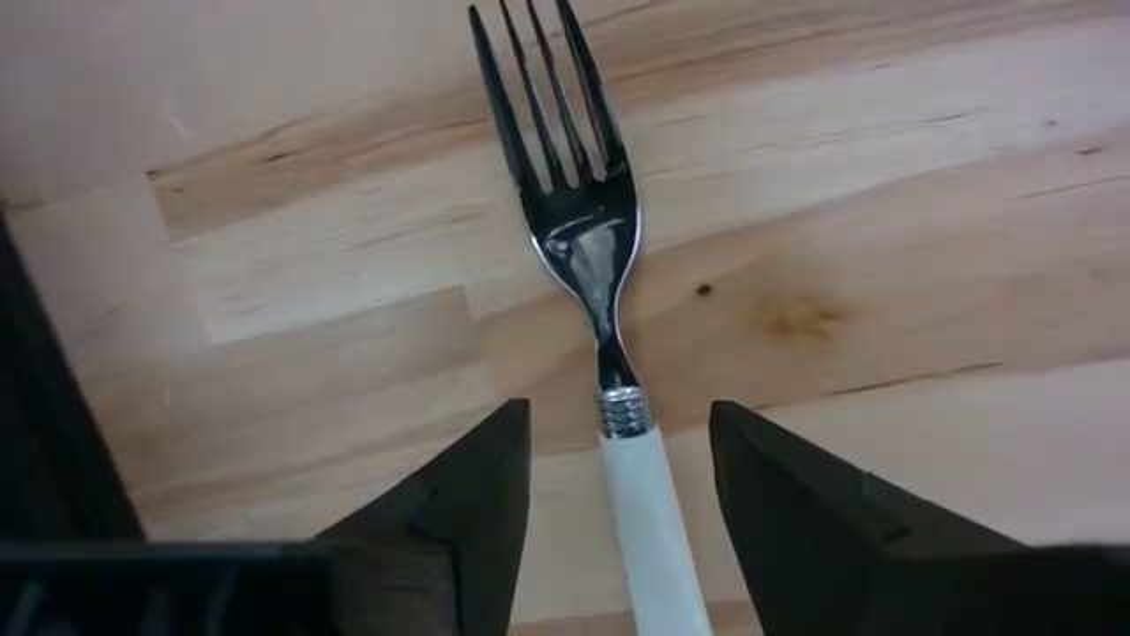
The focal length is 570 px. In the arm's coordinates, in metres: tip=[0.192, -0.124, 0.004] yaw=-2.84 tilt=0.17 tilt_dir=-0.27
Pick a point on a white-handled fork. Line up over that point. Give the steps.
White-handled fork: at (602, 318)
Going straight down, the gripper lands at: (626, 396)
Gap right in the picture ~ -0.005 m
Gap up in the picture ~ 0.016 m
Picture right, in the arm's axes = (cos(yaw), sin(yaw)) = (cos(-2.84), sin(-2.84)) = (-0.955, -0.297)
Picture up, in the arm's axes = (-sin(yaw), cos(yaw)) = (0.297, -0.955)
Move = gap right * picture right + gap up * picture up = -0.005 * (-0.955, -0.297) + 0.016 * (0.297, -0.955) = (0.010, -0.014) m
New position = tip + move = (0.192, -0.124) + (0.010, -0.014) = (0.202, -0.138) m
Length of the move = sqrt(0.010**2 + (-0.014)**2) = 0.017 m
Lined up before moving (within 0.02 m)? 0.017 < 0.02, so yes
